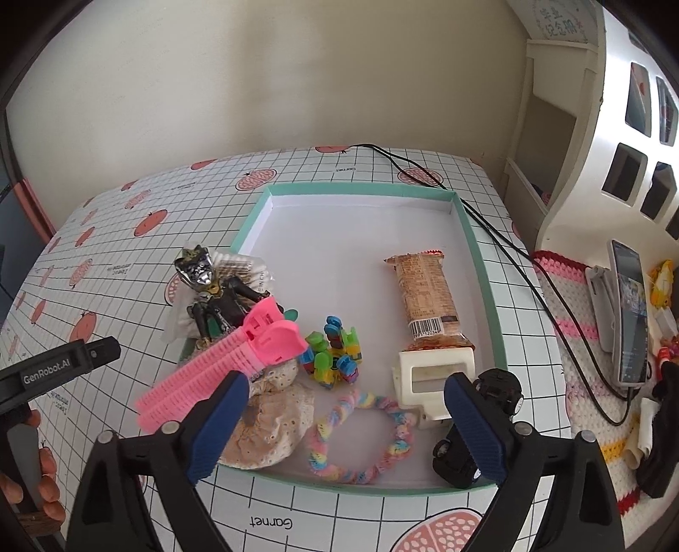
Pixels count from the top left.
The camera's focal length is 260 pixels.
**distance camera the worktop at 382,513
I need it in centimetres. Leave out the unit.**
13.2

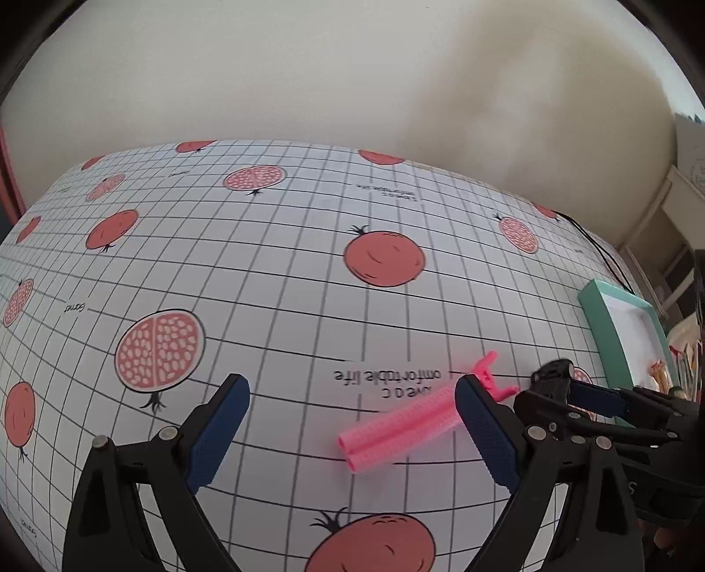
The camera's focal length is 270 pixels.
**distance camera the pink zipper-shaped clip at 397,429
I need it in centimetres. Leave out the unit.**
11.6

